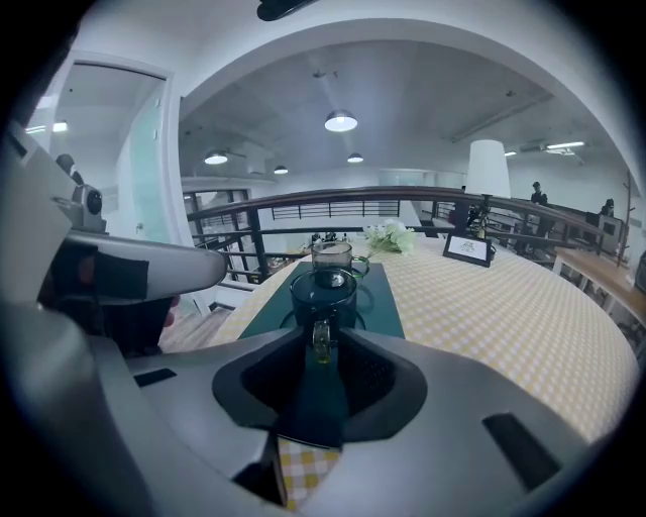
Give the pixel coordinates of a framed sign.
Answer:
(468,248)

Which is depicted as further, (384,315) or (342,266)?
(342,266)

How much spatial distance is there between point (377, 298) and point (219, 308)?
1674 mm

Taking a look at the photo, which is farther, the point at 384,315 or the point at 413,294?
the point at 413,294

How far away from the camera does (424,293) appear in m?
0.26

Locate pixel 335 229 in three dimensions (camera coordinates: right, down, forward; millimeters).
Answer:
(67, -139, 867)

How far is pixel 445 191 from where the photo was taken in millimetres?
625

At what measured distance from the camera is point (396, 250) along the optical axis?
46.0 centimetres

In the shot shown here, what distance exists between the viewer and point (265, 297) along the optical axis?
11.11 inches

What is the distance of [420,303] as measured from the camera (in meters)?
0.23

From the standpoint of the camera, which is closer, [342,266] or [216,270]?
[216,270]

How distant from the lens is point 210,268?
77 millimetres

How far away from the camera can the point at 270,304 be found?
0.538 feet

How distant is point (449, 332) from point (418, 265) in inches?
9.15

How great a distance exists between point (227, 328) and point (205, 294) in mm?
1421

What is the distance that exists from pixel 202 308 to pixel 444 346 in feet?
5.56

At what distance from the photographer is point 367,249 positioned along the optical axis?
496mm

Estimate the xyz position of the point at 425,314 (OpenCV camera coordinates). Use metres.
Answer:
(0.162, 0.098, 0.206)
